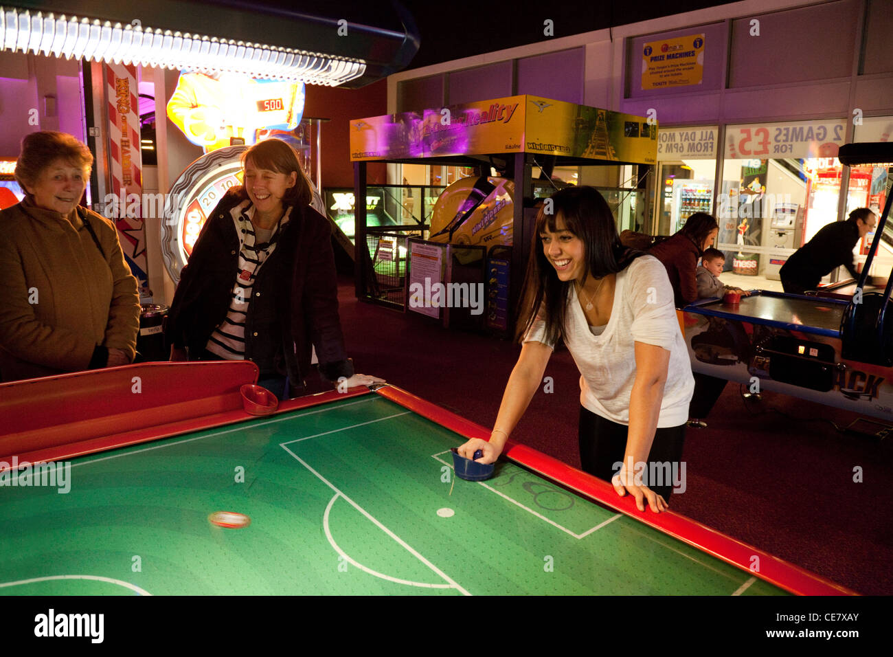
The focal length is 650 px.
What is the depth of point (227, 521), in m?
1.45
